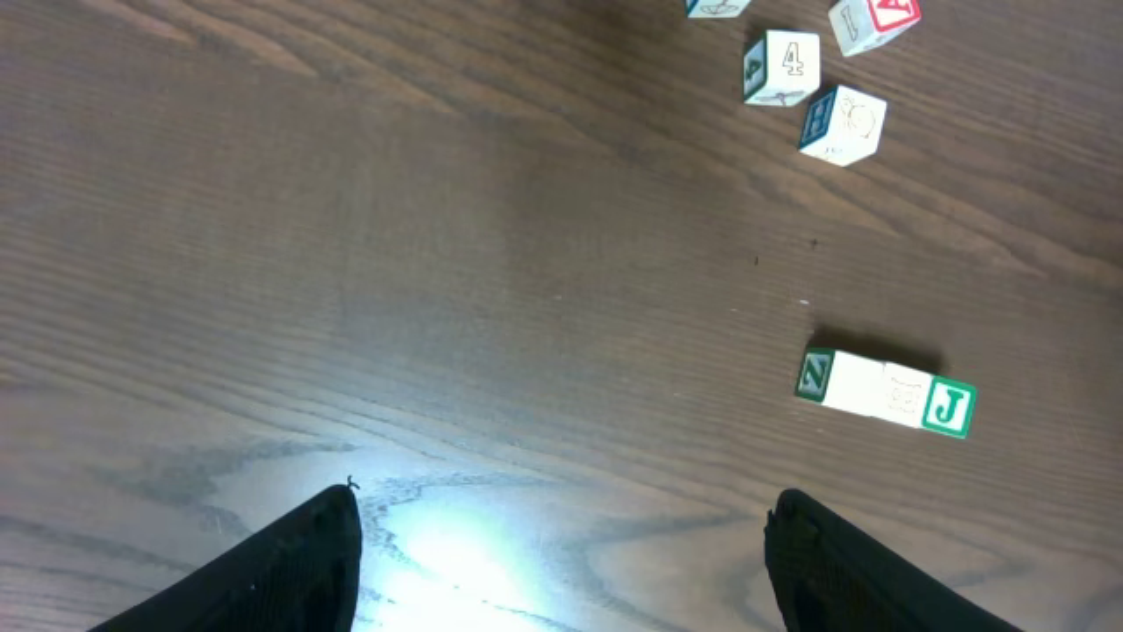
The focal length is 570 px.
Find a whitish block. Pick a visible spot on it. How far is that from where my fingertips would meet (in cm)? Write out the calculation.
Where the fingertips would meet: pixel (560, 519), depth ~ 9.5 cm
Whitish block: pixel (781, 58), depth ~ 29.8 cm
Ahead = object depth - fingertip depth = 29.8 - 9.5 = 20.3 cm
Right of the fingertips ~ 11.4 cm
Down from the fingertips ~ -17.0 cm
Total distance = sqrt(ahead**2 + right**2 + down**2) = sqrt(20.3**2 + 11.4**2 + (-17.0)**2) = 28.8 cm
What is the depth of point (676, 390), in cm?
32.2
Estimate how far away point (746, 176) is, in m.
0.33
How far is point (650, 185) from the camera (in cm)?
32.0
